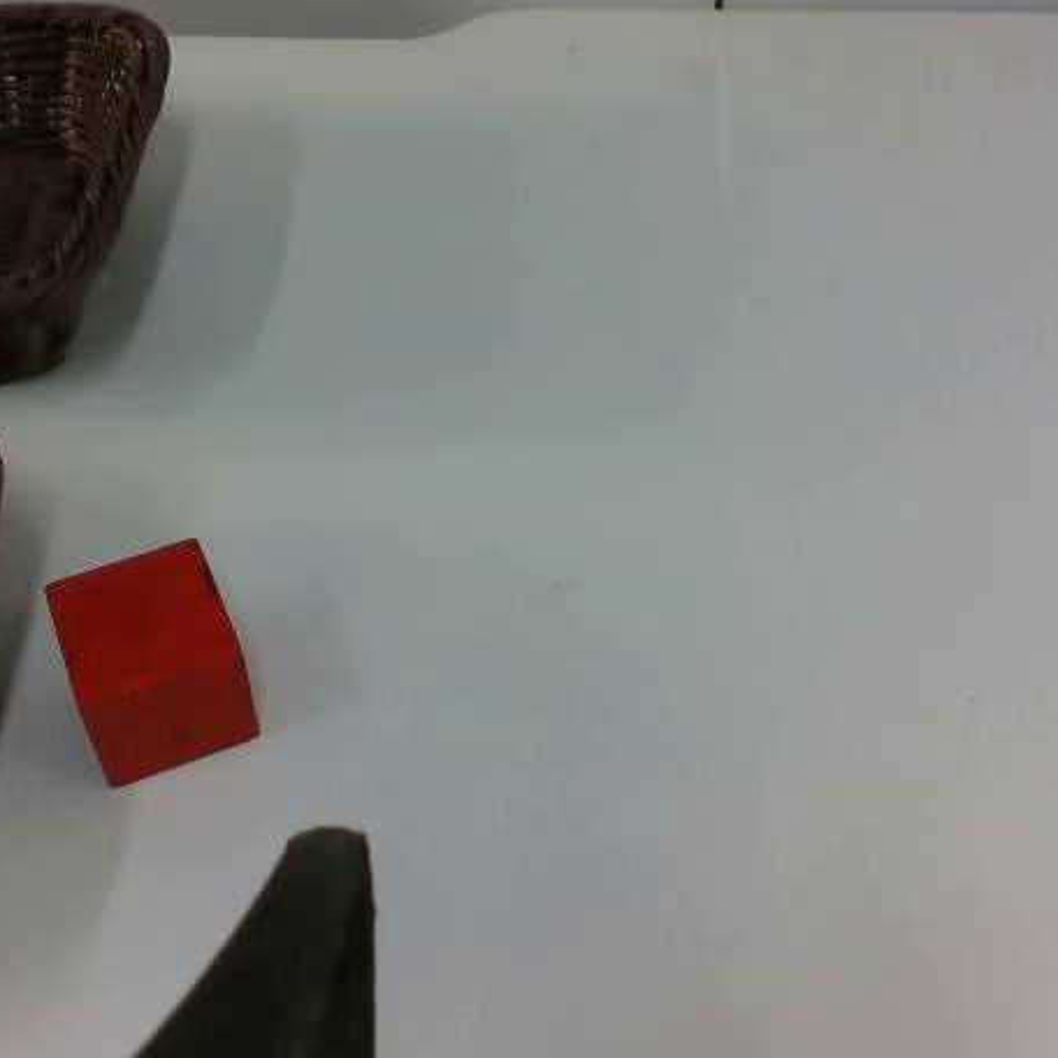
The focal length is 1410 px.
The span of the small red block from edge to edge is 0.05 m.
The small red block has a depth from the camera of 0.42 m.
